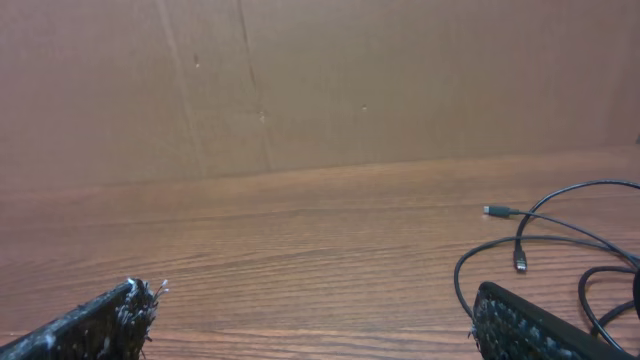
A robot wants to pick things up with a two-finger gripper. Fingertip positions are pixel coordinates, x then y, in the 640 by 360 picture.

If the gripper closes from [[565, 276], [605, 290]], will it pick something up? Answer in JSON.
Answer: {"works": true}

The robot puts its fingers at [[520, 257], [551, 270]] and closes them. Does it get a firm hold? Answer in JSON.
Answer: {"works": false, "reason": "misses"}

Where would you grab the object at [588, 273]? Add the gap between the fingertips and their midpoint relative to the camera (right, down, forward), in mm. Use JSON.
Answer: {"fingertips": [[561, 284], [601, 296]], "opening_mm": 29, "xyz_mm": [246, 104, 299]}

